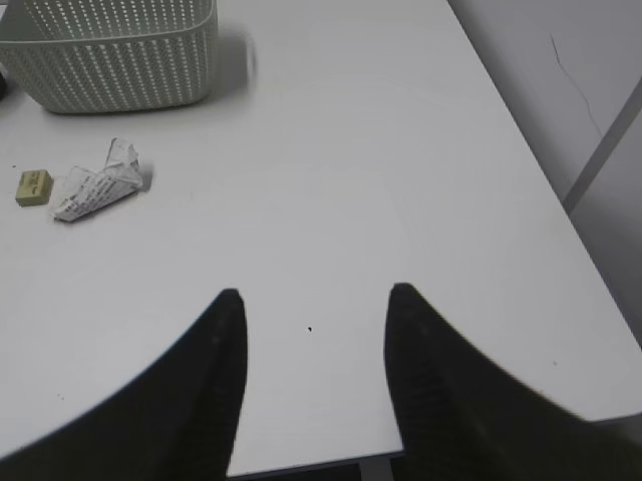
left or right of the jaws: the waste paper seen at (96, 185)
left
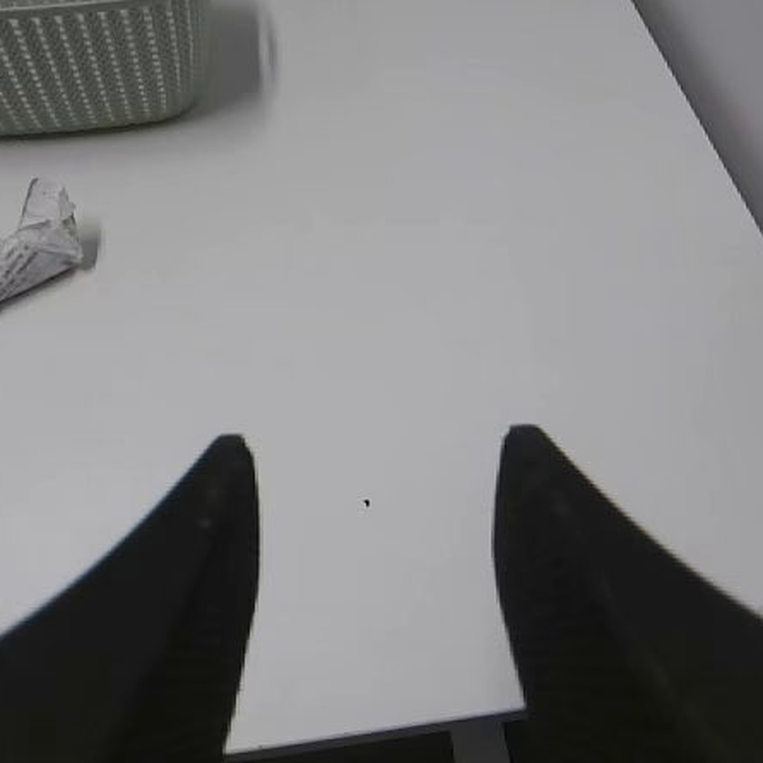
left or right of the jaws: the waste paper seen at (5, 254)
left
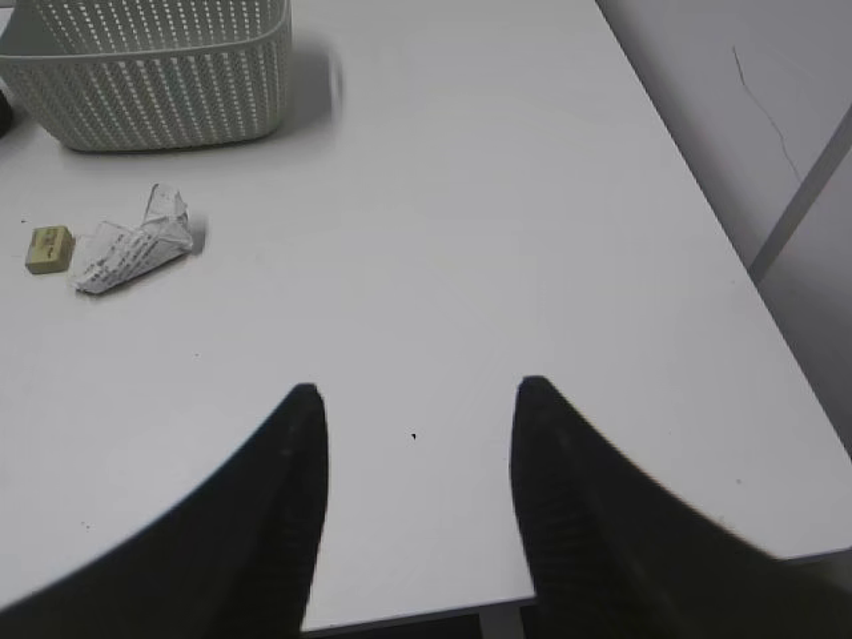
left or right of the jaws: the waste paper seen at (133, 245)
left
